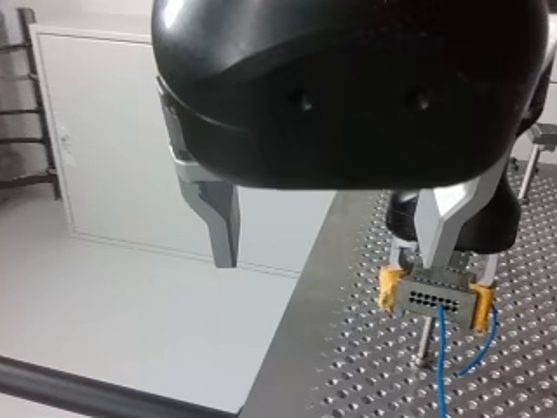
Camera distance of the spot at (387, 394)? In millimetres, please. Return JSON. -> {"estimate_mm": 423}
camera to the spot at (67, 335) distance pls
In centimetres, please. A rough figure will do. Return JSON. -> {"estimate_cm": 144}
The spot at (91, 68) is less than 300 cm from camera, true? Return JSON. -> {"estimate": true}
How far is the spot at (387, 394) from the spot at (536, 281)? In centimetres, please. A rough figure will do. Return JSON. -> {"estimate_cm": 25}
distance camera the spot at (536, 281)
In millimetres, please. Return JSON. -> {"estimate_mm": 569}
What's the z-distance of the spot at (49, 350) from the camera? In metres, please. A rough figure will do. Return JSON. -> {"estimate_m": 1.39}
